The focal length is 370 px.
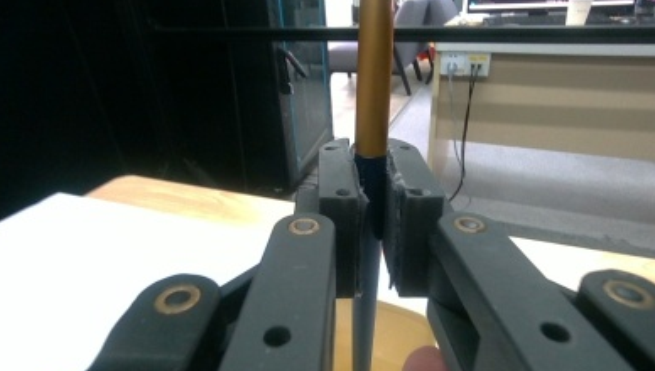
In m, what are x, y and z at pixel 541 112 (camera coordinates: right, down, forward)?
(0.777, -0.267, 1.302)

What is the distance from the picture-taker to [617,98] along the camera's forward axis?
1190mm

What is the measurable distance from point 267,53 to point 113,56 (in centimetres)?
52.2

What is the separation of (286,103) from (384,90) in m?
1.49

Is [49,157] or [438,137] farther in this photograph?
[438,137]

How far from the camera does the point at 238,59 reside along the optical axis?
1.32 meters

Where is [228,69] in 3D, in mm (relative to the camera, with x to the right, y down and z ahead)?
(-348, -410, 1304)

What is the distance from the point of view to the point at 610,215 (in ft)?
4.97

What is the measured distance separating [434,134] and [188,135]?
1.01 meters

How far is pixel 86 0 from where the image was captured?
117.9cm

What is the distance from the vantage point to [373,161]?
100 millimetres

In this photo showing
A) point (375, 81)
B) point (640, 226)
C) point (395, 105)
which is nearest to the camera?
point (375, 81)

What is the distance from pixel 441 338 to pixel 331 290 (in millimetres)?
31

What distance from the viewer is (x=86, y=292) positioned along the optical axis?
36.4cm

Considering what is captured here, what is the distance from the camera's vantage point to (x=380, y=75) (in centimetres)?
9.3

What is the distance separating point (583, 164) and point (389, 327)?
7.173ft

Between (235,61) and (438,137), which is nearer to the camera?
(235,61)

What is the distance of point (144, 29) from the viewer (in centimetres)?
126.2

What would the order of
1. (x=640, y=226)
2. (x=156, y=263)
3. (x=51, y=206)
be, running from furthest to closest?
1. (x=640, y=226)
2. (x=51, y=206)
3. (x=156, y=263)

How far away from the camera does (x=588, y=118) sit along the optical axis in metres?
1.25

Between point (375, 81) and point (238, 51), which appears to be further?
point (238, 51)

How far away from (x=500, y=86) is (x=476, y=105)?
0.10m

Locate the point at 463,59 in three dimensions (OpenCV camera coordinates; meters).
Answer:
(0.498, -0.461, 1.321)
